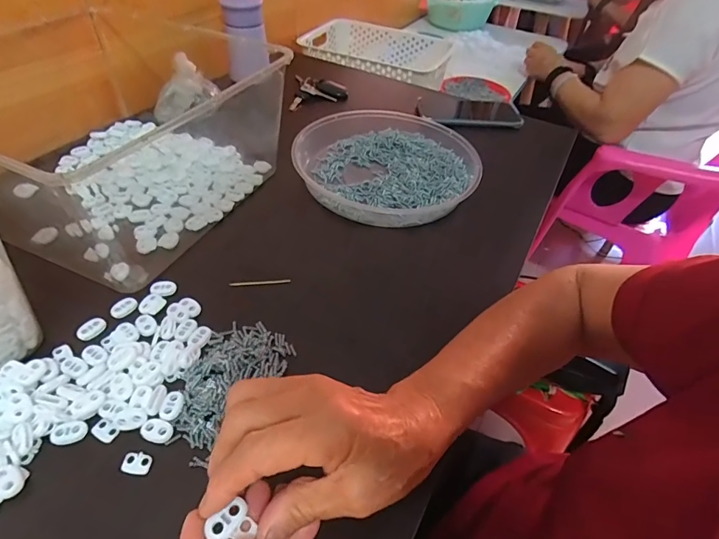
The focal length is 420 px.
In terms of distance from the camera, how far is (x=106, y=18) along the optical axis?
1.821ft

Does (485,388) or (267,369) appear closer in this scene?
(485,388)

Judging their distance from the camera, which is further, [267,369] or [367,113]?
[367,113]

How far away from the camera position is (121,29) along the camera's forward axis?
57.6cm

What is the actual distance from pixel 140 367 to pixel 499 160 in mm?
620

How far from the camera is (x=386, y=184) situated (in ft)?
1.72

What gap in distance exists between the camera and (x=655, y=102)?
0.91 m

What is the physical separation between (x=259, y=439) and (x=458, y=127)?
0.60 m

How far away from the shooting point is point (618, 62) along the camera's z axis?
3.040 ft

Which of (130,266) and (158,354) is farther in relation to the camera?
(130,266)

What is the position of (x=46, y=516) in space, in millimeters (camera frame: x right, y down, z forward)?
(-196, 154, 262)

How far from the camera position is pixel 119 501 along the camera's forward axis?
272 millimetres

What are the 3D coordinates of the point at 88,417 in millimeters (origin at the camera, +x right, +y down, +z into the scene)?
(-197, 108, 305)

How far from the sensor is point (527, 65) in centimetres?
109.0

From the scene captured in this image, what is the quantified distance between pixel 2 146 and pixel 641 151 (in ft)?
3.82

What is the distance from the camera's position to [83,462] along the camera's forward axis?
0.29 meters

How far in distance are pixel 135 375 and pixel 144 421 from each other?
0.04 metres

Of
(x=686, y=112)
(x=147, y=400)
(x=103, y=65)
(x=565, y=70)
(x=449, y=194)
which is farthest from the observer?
(x=565, y=70)

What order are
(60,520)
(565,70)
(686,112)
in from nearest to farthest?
(60,520)
(686,112)
(565,70)

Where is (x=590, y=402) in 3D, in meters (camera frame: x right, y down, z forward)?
(0.378, 0.218, 0.686)

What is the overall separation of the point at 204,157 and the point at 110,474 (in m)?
0.39

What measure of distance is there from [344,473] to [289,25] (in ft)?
3.02

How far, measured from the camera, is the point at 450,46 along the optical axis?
0.94m
